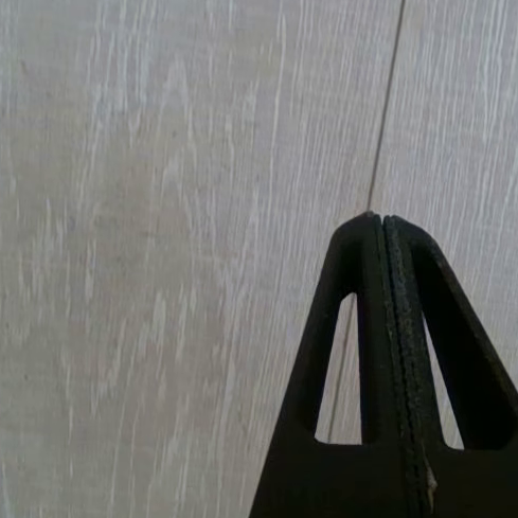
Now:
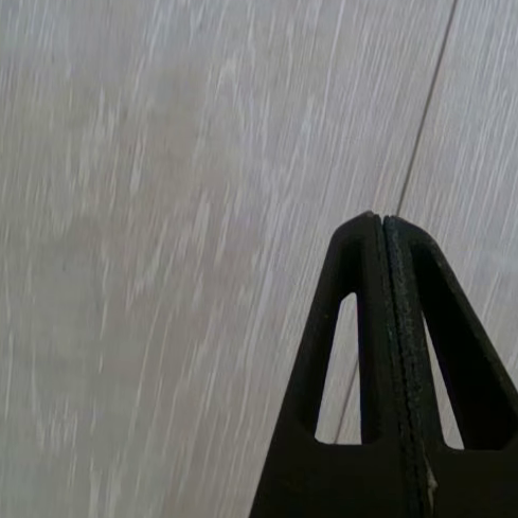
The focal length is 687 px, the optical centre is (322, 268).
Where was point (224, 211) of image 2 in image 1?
[180, 307]
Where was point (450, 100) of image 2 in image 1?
[395, 178]
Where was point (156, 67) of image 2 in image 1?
[99, 173]
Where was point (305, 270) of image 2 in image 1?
[267, 358]
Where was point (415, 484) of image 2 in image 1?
on the gripper
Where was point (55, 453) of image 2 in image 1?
out of view
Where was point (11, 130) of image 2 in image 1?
out of view
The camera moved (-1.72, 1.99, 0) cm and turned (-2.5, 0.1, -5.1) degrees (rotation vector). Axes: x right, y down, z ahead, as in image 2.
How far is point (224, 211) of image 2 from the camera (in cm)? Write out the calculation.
In image 1: (180, 307)
Lens distortion: small
Corrected for the turn = (180, 307) rotated by (2.5, -0.1, 5.1) degrees = (177, 264)
Disparity in y = 264 − 211 = 53 px
Pixels from centre = 264 − 268 = -4 px
Depth = (focal length × move down − pixels from centre × move ahead) / disparity = (687 × 1.99 − (-4) × 0) / 53 = (1367.13 − 0) / 53 = 1367.13 / 53 = 25.8 cm
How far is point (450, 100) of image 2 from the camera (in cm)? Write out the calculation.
In image 1: (395, 178)
Lens distortion: small
Corrected for the turn = (395, 178) rotated by (2.5, -0.1, 5.1) degrees = (403, 154)
Disparity in y = 154 − 100 = 54 px
Pixels from centre = 154 − 268 = -114 px
Depth = (focal length × move down − pixels from centre × move ahead) / disparity = (687 × 1.99 − (-114) × 0) / 54 = (1367.13 − 0) / 54 = 1367.13 / 54 = 25.3 cm
